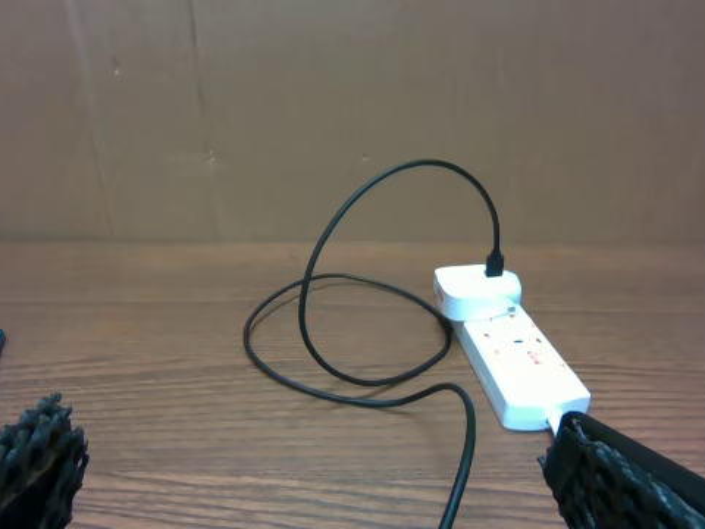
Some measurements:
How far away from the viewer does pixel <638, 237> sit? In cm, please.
Roughly 63.1 centimetres.
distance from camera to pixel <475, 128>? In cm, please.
Around 57.0 centimetres.
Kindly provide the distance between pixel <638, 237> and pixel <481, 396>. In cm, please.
About 39.8 centimetres, straight-line.
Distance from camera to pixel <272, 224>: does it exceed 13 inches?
Yes.
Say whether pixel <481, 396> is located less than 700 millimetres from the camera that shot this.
Yes.
